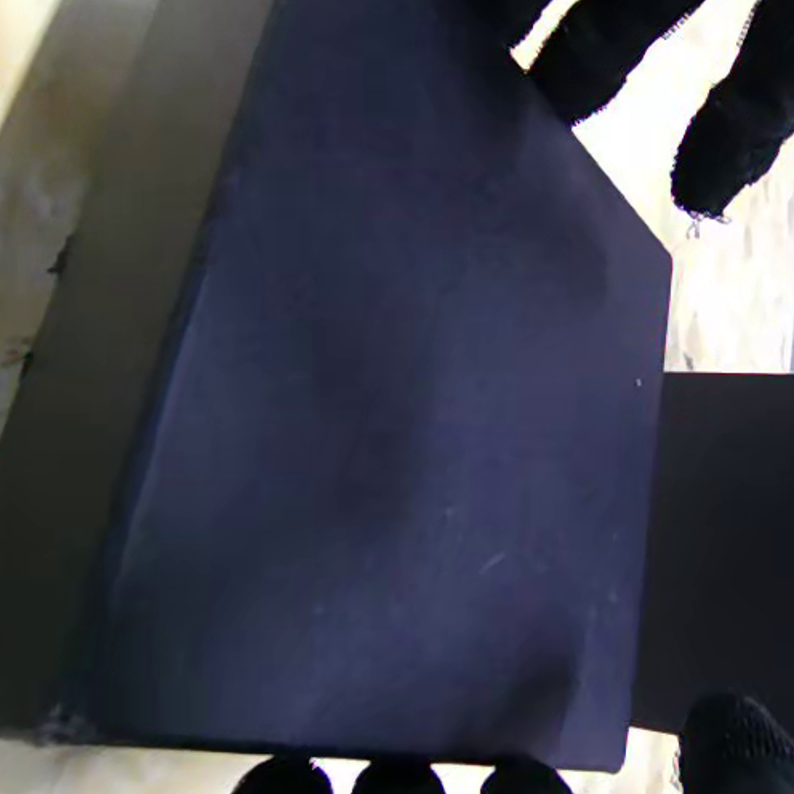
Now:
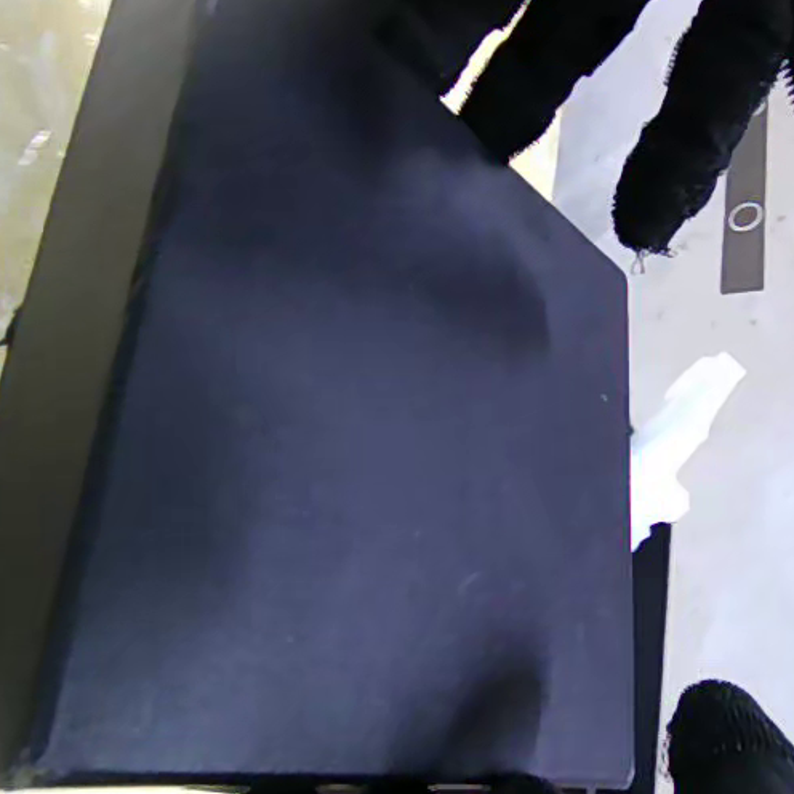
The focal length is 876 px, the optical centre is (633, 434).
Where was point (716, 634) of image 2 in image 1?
out of view
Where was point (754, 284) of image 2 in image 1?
out of view
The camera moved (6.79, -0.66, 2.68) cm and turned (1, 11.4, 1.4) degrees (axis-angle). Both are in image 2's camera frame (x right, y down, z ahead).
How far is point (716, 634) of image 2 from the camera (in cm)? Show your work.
Match in image 1: out of view, so can't triangulate
Depth by eye ≈ 63.8 cm
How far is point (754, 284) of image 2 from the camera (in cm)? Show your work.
Match in image 1: out of view, so can't triangulate
Depth by eye ≈ 72.5 cm
